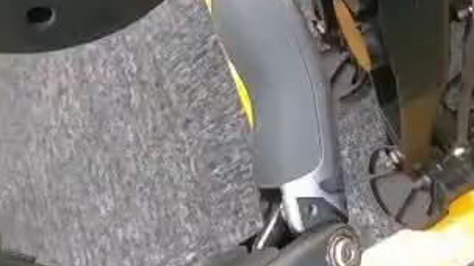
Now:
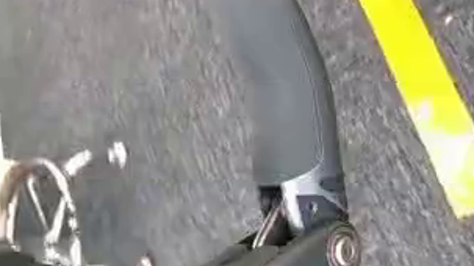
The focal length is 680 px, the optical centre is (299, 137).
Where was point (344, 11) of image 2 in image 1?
[233, 126]
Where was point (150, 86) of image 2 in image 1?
[34, 179]
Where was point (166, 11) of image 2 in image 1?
[60, 103]
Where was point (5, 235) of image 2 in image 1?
out of view
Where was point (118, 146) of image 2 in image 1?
out of view
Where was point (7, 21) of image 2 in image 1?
out of view
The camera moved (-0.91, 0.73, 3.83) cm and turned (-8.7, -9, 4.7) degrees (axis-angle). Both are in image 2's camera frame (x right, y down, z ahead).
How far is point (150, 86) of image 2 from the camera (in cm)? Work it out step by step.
In image 1: (34, 179)
Lens distortion: small
Corrected for the turn = (34, 179) rotated by (8.7, 9, -4.7) degrees = (151, 92)
Shift in y = 92 - 86 = 6 px, too small to triangulate
Depth ≈ 111.7 cm
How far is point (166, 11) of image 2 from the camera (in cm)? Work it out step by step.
In image 1: (60, 103)
Lens distortion: small
Corrected for the turn = (60, 103) rotated by (8.7, 9, -4.7) degrees = (166, 17)
Shift in y = 17 - 11 = 6 px, too small to triangulate
Depth ≈ 109.3 cm
